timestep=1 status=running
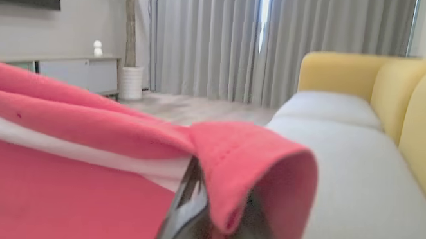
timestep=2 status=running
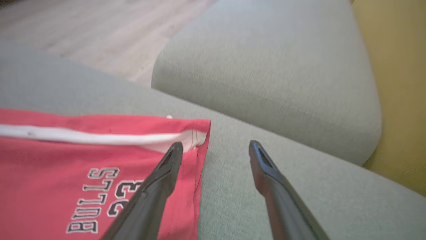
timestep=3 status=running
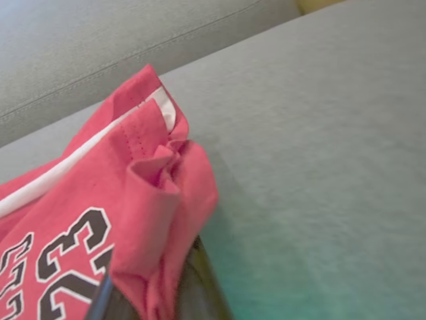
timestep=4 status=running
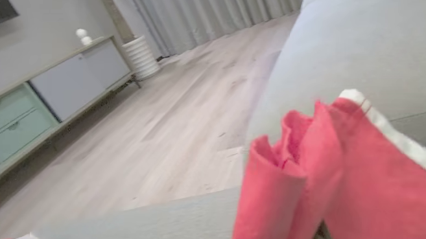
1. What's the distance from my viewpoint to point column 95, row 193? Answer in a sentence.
The depth of point column 95, row 193 is 5.0 ft.
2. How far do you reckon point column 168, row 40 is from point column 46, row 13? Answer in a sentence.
Point column 168, row 40 and point column 46, row 13 are 4.3 ft apart.
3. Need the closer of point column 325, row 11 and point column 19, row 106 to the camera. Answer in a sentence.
Out of point column 325, row 11 and point column 19, row 106, closest to the camera is point column 325, row 11.
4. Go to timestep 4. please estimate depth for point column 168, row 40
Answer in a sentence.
By my estimate, point column 168, row 40 is 13.3 ft from the camera.
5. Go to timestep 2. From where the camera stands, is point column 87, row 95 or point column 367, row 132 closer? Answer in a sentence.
Looking at point column 87, row 95 and point column 367, row 132, the camera sits closer to point column 87, row 95.
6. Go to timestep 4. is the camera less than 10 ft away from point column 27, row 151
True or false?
true
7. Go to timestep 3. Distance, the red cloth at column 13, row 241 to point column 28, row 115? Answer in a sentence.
Measured in 3D, the distance from the red cloth at column 13, row 241 to point column 28, row 115 is 1.0 ft.
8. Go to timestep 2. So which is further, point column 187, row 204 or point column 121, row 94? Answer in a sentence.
For point column 187, row 204 versus point column 121, row 94, the deeper object is point column 121, row 94.
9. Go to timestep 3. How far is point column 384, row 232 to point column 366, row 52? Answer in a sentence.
Going straight from point column 384, row 232 to point column 366, row 52 covers 0.5 ft.
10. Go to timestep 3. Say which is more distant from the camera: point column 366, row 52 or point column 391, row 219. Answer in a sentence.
In terms of distance to the camera, between point column 366, row 52 and point column 391, row 219 the larger belongs to point column 366, row 52.
